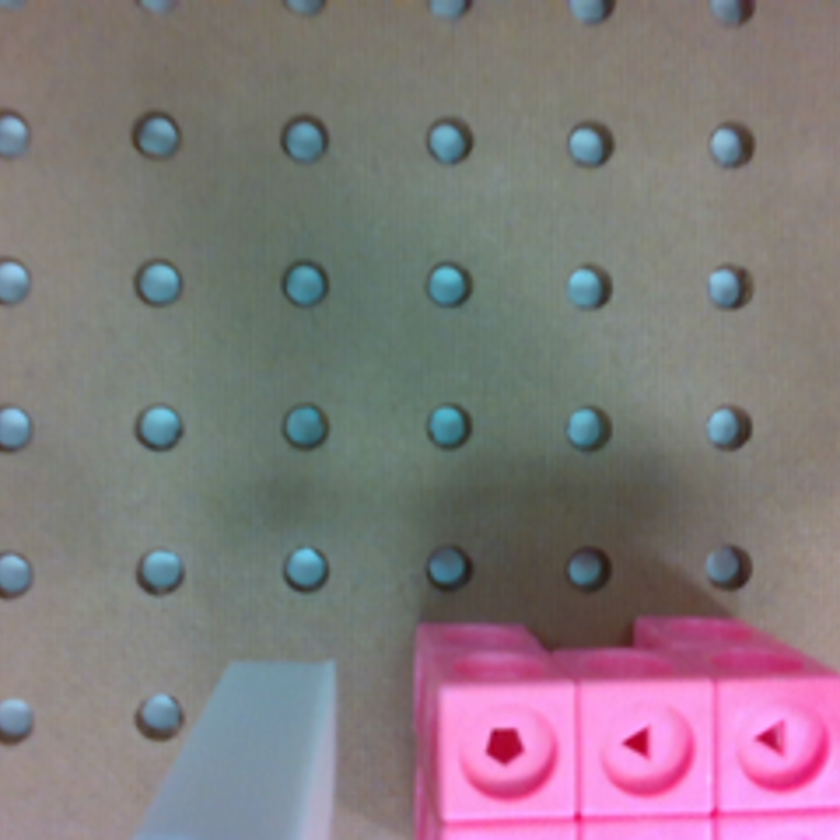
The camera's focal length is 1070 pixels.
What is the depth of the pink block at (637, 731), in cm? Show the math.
True size ≈ 1.8 cm
Endpoints: (579, 731), (712, 731)
Size in the image = 712 - 579 = 133 px
Distance from the camera = focal length × true size / size in the image = 1070 × 1.8 / 133 = 14.5 cm
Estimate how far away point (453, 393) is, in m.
0.179
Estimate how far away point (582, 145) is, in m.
0.183
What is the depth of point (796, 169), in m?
0.183
